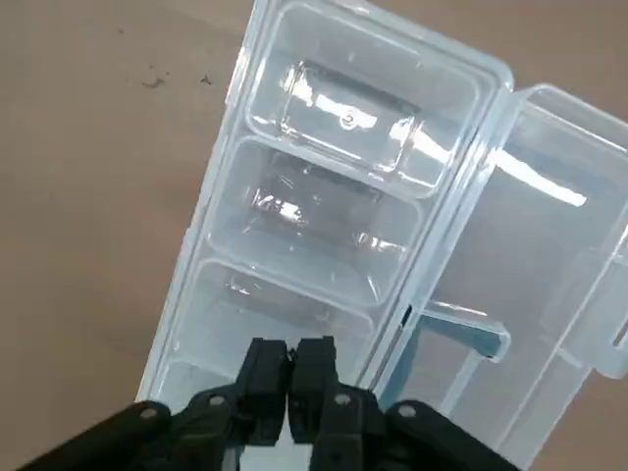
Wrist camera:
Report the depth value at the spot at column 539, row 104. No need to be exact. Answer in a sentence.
I'd estimate 16 cm.
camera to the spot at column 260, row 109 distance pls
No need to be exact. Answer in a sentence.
It's roughly 17 cm from the lens.
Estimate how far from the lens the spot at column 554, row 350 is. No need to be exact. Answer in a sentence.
The spot at column 554, row 350 sits about 22 cm away.
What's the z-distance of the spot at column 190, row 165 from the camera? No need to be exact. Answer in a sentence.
The camera is 26 cm from the spot at column 190, row 165.
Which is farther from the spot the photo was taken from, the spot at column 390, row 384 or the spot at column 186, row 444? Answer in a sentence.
That's the spot at column 390, row 384.
